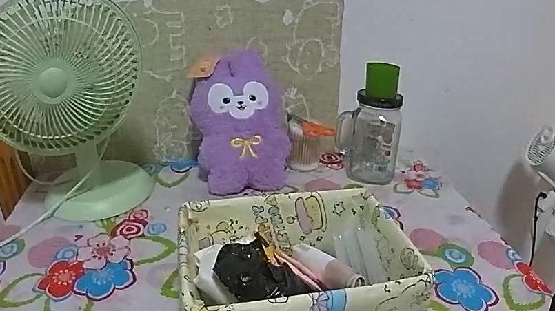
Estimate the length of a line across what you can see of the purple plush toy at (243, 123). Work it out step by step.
True size ≈ 12.4 cm
Edge pixels: (201, 131), (281, 116)
Size in the image = √((281 − 201)² + (131 − 116)²) = 81 px
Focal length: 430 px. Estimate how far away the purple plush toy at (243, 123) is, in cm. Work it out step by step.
Distance = focal length × true size / size in the image = 430 × 12.4 / 81 = 65.8 cm
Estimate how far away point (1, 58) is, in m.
0.407
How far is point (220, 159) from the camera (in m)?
0.609
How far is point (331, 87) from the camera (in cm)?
70.9
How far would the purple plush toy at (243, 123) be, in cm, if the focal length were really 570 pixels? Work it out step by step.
Distance = focal length × true size / size in the image = 570 × 12.4 / 81 = 87.3 cm
